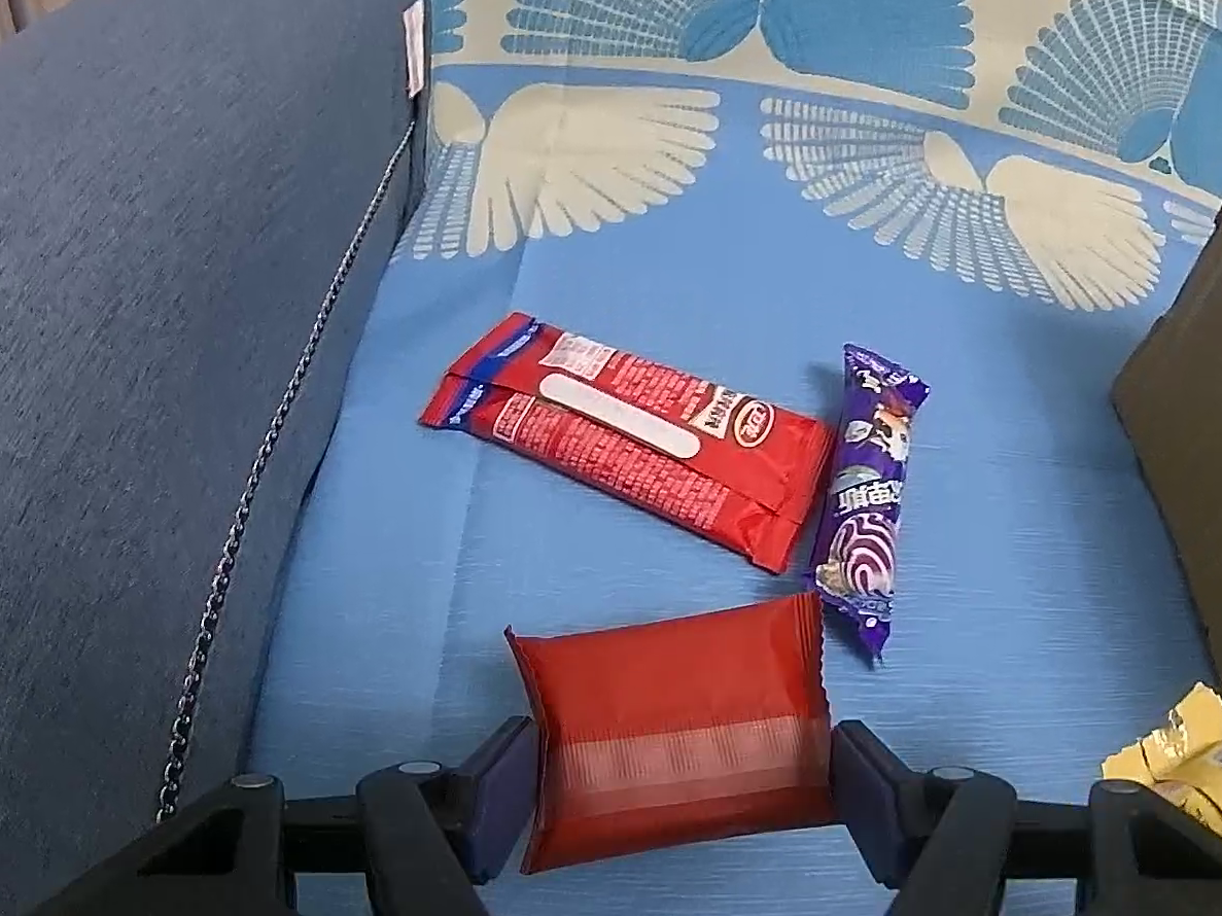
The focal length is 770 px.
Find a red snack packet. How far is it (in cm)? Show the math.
Position in the image: (685, 730)
Opposite edges: (656, 622), (684, 843)
Apparent size = sqrt((684 - 656)^2 + (843 - 622)^2) = 223 px
Physical size ≈ 4.4 cm
Distance from the camera = focal length * physical size / apparent size = 770 * 4.4 / 223 = 15.2 cm
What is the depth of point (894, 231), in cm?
36.9
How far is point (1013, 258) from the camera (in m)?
0.368
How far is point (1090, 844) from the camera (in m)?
0.078
